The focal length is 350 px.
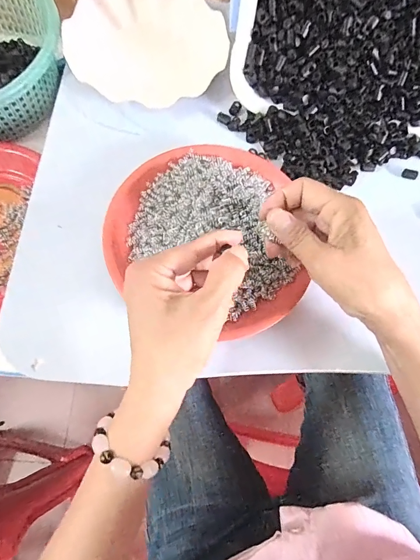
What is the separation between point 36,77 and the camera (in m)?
0.410

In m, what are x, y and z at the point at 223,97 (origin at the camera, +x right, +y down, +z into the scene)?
(0.015, -0.207, 0.406)

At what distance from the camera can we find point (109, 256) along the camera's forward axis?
12.60 inches

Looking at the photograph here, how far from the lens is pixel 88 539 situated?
22.4cm

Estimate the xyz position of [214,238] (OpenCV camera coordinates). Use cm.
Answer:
(0.3, -3.0, 25.7)

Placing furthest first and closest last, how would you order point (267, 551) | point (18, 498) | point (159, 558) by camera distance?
1. point (18, 498)
2. point (159, 558)
3. point (267, 551)

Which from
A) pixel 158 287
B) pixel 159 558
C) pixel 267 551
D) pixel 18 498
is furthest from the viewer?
pixel 18 498

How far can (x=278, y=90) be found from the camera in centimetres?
37.9

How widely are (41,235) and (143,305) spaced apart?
180 millimetres

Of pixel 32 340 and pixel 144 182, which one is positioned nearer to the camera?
pixel 32 340

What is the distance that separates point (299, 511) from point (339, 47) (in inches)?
18.23

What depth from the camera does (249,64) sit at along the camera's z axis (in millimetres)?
360

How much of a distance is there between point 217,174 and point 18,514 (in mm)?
610

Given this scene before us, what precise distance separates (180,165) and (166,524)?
15.72 inches

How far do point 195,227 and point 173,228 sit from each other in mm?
22

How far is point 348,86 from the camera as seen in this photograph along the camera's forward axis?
36.8 centimetres

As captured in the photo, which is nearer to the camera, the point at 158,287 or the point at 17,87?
the point at 158,287

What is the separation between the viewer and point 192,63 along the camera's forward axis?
40.8cm

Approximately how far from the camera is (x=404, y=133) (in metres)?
0.386

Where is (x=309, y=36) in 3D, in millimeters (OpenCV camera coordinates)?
(98, -241, 356)

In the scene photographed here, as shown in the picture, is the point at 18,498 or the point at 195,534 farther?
the point at 18,498

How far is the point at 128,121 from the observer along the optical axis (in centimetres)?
38.8

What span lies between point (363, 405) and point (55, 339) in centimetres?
35.9
